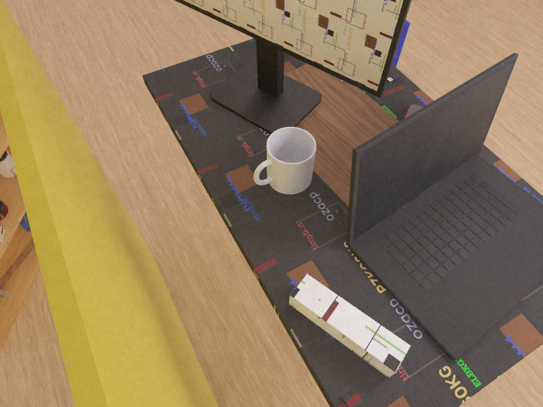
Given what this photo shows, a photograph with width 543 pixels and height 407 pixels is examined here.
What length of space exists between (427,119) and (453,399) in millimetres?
410

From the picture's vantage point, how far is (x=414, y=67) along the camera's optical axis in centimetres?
225.9

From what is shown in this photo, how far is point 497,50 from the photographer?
2.35m

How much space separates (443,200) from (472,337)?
0.828 ft

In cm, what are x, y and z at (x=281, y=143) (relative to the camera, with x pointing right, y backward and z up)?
(1.9, -75.5, 11.7)

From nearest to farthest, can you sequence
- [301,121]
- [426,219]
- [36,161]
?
[36,161] → [426,219] → [301,121]

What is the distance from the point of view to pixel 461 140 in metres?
0.70

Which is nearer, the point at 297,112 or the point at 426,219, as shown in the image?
the point at 426,219

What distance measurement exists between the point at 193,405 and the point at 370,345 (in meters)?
0.37

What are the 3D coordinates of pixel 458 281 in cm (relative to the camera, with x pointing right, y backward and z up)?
(31.1, -64.4, -13.0)

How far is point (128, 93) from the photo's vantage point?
2134 mm

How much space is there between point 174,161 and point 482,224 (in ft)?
4.82

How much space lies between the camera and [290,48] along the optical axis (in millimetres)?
743

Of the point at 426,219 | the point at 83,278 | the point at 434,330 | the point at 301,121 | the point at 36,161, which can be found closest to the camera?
the point at 83,278

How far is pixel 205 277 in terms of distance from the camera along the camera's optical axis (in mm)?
1547

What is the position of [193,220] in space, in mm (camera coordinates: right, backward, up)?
(-339, -1690, -76)

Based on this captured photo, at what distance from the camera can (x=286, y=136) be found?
74.3cm

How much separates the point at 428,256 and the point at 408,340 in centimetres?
15.0

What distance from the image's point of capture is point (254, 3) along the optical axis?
0.72 metres

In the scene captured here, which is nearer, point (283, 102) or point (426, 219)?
point (426, 219)

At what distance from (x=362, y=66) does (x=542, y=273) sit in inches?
18.26

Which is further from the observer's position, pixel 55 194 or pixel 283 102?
pixel 283 102

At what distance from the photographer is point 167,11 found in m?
2.58
